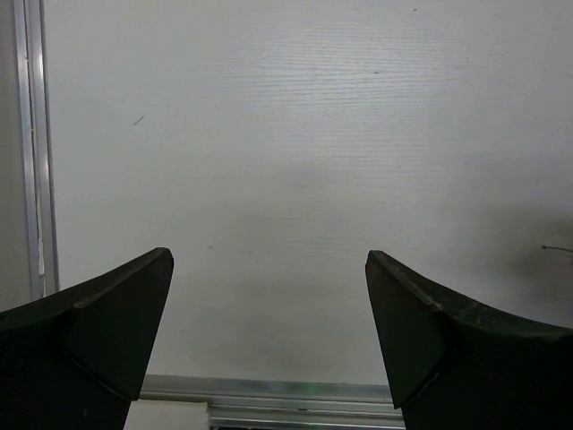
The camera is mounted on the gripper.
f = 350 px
Depth estimate for the point at column 363, row 269, please.
A) 17.9 cm
B) 9.8 cm
C) 32.7 cm
Answer: C
Depth estimate for the point at column 500, row 392, please.
A) 16.6 cm
B) 6.0 cm
C) 11.8 cm
D) 8.4 cm
Answer: B
Depth estimate for the point at column 355, row 195, please.
A) 17.9 cm
B) 31.9 cm
Answer: B
Depth estimate for the point at column 297, row 172, please.
A) 53.5 cm
B) 32.0 cm
C) 19.1 cm
Answer: B
Depth estimate for the point at column 461, row 87, please.
A) 30.3 cm
B) 49.4 cm
Answer: A
Depth estimate for the point at column 427, row 183, please.
A) 31.4 cm
B) 14.9 cm
C) 66.1 cm
Answer: A
Distance of the point at column 329, row 16 from the lens?
A) 59.2 cm
B) 116.2 cm
C) 30.2 cm
D) 228.1 cm
Answer: C
